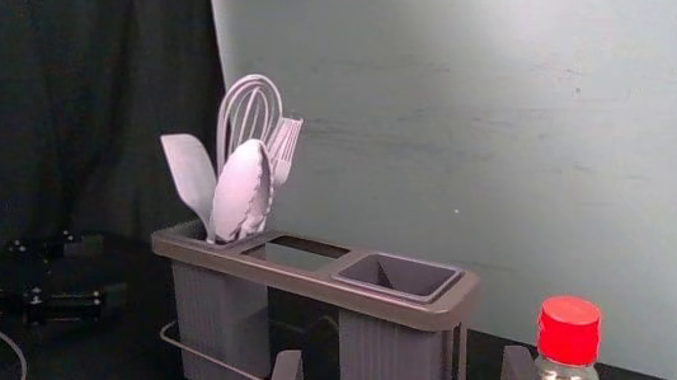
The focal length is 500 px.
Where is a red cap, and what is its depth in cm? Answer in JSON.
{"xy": [569, 319], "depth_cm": 24.9}
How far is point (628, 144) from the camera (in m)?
0.697
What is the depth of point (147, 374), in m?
0.467
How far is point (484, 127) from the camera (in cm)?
79.4
